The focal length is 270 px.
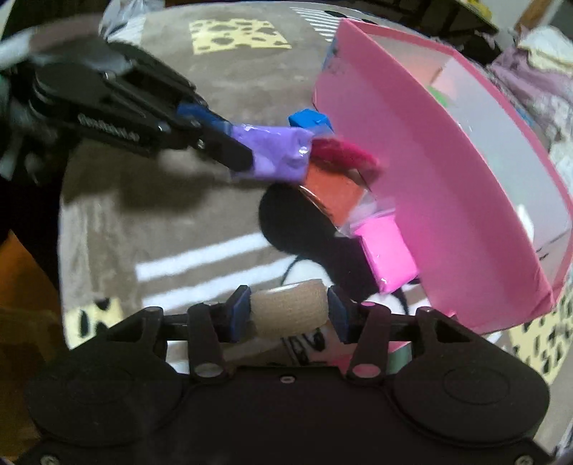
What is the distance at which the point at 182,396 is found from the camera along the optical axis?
4.5 cm

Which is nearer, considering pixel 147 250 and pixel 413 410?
pixel 413 410

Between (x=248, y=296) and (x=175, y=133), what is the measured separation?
0.299ft

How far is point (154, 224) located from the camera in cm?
17.7

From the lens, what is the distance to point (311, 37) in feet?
1.162

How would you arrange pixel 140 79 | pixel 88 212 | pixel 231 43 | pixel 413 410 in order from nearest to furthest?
pixel 413 410 < pixel 140 79 < pixel 88 212 < pixel 231 43

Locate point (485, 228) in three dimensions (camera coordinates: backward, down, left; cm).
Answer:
(-13.2, -0.2, -12.3)

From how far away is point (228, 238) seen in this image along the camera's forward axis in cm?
18.4

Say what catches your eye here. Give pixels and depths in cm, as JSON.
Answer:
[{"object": "magenta packet", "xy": [343, 152], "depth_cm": 20.0}, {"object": "open box", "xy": [447, 171], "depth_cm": 14.9}, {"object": "tan bandage roll", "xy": [289, 312], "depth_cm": 12.4}]

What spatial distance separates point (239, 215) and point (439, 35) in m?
2.115

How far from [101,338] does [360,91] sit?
0.233 m

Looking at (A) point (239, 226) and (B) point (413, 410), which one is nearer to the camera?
(B) point (413, 410)

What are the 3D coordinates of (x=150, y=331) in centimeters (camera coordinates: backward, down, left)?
(-7.1, 3.1, 4.3)

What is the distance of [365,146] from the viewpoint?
0.217 m

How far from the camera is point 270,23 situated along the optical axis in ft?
1.173

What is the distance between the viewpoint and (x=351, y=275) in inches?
7.49

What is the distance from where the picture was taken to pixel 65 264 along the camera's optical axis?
0.150 meters

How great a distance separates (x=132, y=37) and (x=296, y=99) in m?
0.312
